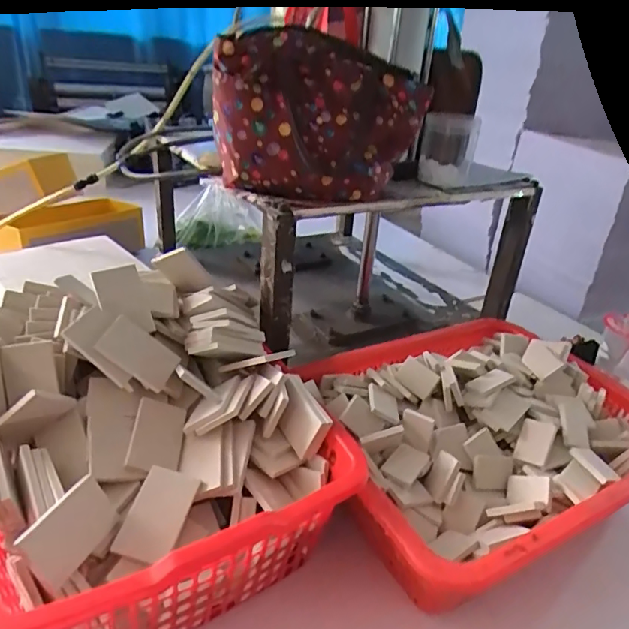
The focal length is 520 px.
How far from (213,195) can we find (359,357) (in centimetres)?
59.9

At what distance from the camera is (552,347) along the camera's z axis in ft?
2.428

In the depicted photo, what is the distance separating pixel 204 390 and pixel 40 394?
17.7cm

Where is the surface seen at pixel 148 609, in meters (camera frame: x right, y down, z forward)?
(-0.144, 0.256, 0.447)

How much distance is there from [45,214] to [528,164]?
119.8cm

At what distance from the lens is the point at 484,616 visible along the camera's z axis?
55.0cm

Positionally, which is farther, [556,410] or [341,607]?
[556,410]

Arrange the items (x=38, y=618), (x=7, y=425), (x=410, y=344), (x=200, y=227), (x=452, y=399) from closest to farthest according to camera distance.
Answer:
(x=38, y=618) < (x=7, y=425) < (x=452, y=399) < (x=410, y=344) < (x=200, y=227)

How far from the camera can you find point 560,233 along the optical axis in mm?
1459

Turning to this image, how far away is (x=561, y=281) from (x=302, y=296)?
90.2 centimetres

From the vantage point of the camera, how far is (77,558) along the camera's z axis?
0.456 meters

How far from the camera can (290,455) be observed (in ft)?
1.928

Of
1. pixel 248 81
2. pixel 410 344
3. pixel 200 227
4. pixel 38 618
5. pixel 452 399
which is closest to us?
pixel 38 618

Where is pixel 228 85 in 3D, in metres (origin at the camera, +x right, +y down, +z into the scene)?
(-0.101, -0.270, 0.607)

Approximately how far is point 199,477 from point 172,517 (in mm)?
46

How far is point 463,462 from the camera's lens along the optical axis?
62.3 cm

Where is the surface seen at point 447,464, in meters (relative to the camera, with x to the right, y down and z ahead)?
(0.155, 0.175, 0.600)

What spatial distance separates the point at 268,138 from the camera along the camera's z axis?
635 millimetres

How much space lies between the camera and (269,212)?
0.649 m

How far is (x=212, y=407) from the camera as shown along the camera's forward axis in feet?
1.896

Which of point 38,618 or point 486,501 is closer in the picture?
point 38,618

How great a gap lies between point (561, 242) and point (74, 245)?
1.262 metres
